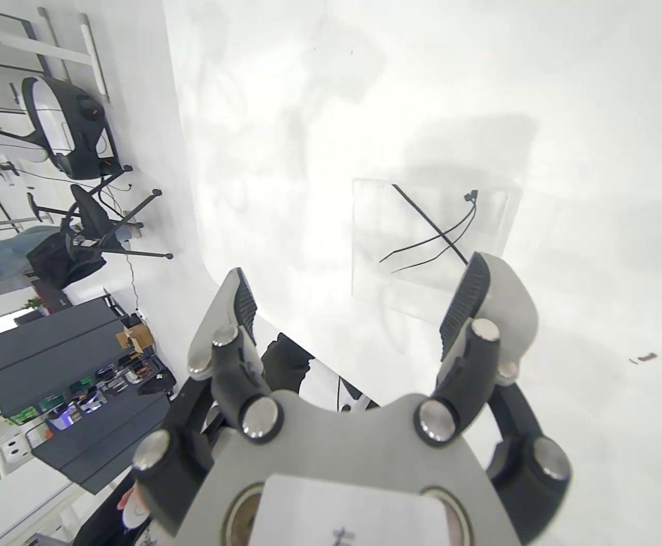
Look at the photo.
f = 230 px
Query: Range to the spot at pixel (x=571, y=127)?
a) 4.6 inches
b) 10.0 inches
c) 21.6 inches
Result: a
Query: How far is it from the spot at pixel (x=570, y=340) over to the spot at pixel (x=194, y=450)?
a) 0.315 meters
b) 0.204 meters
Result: b
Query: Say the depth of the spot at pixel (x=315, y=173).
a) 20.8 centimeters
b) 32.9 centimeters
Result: a
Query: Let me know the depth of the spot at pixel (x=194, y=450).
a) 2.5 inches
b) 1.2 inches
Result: a
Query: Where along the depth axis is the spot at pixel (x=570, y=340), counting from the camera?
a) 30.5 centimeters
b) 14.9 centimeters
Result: b
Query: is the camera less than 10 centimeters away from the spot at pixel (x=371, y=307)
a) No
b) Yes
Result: a
